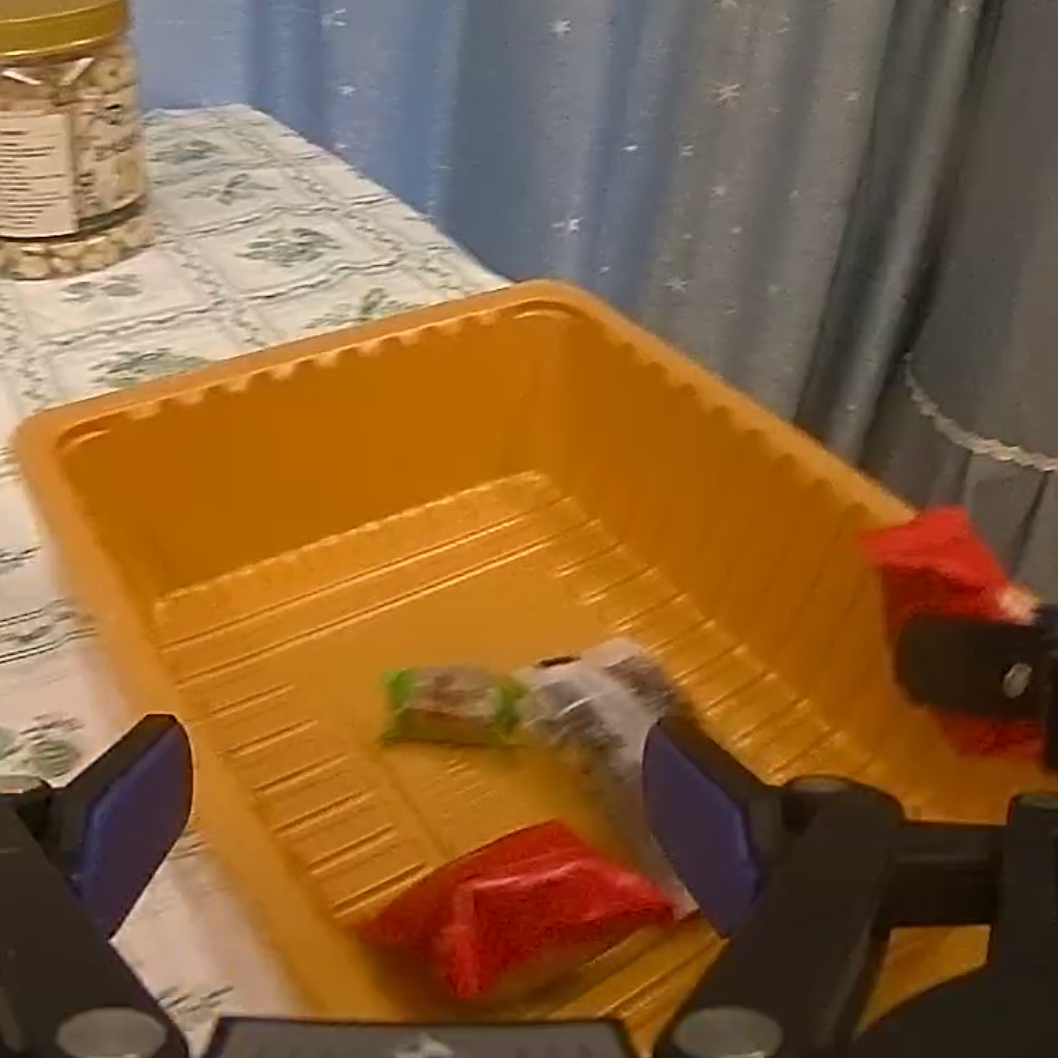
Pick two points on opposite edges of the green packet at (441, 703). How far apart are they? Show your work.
Physical span ~ 3.8 cm
Opposite edges: (386, 702), (521, 706)
Apparent span = sqrt((521 - 386)**2 + (706 - 702)**2) = 135 px
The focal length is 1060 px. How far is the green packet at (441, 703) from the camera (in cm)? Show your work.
Distance from the camera = focal length * physical span / apparent span = 1060 * 3.8 / 135 = 29.8 cm
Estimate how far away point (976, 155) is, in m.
1.069
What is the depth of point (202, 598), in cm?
33.2
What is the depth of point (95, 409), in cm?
30.4
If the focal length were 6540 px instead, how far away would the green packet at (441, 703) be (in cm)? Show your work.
Distance from the camera = focal length * physical span / apparent span = 6540 * 3.8 / 135 = 184.1 cm
